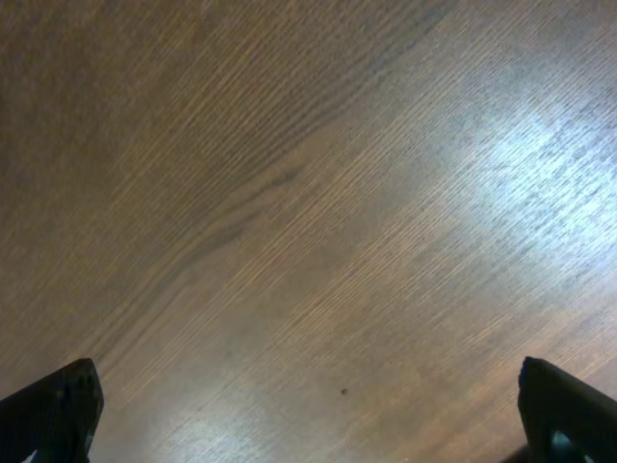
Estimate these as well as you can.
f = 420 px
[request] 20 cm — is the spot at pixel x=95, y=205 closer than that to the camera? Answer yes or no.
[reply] no
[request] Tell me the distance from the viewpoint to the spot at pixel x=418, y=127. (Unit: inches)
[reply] 9.8
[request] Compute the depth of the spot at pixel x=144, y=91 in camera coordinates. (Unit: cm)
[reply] 22.7
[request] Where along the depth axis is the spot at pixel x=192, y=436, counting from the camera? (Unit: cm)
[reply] 32.6
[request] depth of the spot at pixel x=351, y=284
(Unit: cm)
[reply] 28.6
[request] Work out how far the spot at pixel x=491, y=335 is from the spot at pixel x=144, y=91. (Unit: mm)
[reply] 288
